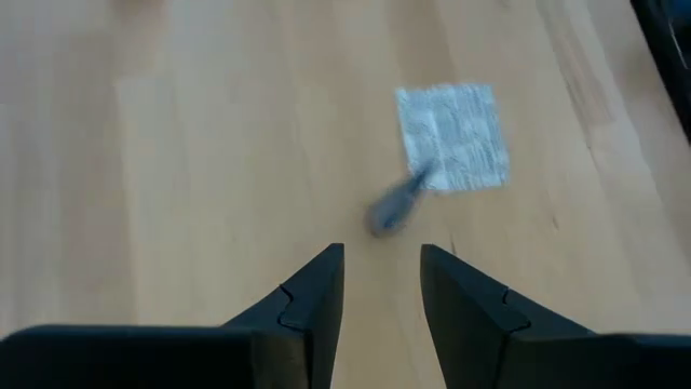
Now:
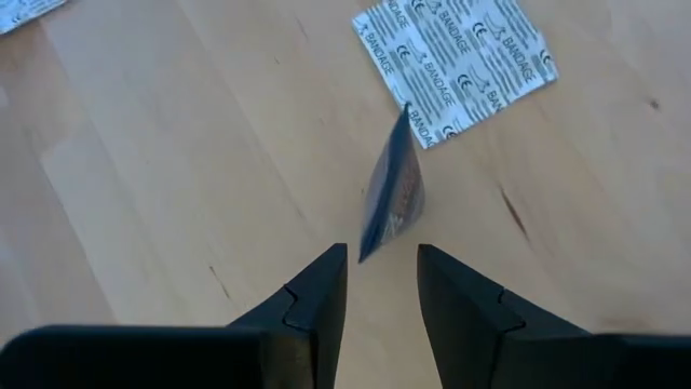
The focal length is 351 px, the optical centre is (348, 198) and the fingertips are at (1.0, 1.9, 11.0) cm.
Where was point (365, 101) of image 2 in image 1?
[385, 148]
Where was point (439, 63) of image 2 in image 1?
[441, 143]
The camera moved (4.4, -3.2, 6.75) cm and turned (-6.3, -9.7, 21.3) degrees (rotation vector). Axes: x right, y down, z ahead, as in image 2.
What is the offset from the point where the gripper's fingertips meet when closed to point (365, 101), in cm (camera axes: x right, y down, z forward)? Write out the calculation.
Match in image 1: (385, 148)
Lens distortion: small
Corrected for the turn = (385, 148) rotated by (6.3, 9.7, -21.3) degrees = (418, 85)
Disparity in x = 418 - 365 = 53 px
Pixels from centre = 418 - 348 = 70 px
Depth = (focal length · move right - pixels from centre · move ahead) / disparity = (351 · 4.4 - 70 · 6.75) / 53 = (1544.4 - 472.5) / 53 = 1071.9 / 53 = 20.2 cm
Right of the camera = (x - centre x) · depth / focal length = (365 - 348) · 20.2 / 351 = 1.0 cm
Down from the camera = (y - centre y) · depth / focal length = (101 - 198) · 20.2 / 351 = -5.6 cm
Offset = (right, down, depth) - fingertips = (1.0, -5.6, 20.2) - (1.0, 1.9, 11.0) = (0.0, -7.5, 9.2) cm
Would the fingertips close on that exact spot? no
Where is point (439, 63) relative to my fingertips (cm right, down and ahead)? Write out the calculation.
Match in image 1: (441, 143)
Lens distortion: small
Corrected for the turn = (441, 143) rotated by (6.3, 9.7, -21.3) degrees = (474, 54)
Disparity in x = 474 - 439 = 35 px
Pixels from centre = 474 - 348 = 126 px
Depth = (focal length · move right - pixels from centre · move ahead) / disparity = (351 · 4.4 - 126 · 6.75) / 35 = (1544.4 - 850.5) / 35 = 693.9 / 35 = 19.8 cm
Right of the camera = (x - centre x) · depth / focal length = (439 - 348) · 19.8 / 351 = 5.1 cm
Down from the camera = (y - centre y) · depth / focal length = (63 - 198) · 19.8 / 351 = -7.6 cm
Offset = (right, down, depth) - fingertips = (5.1, -7.6, 19.8) - (1.0, 1.9, 11.0) = (4.1, -9.5, 8.8) cm
Would the fingertips close on that exact spot? no
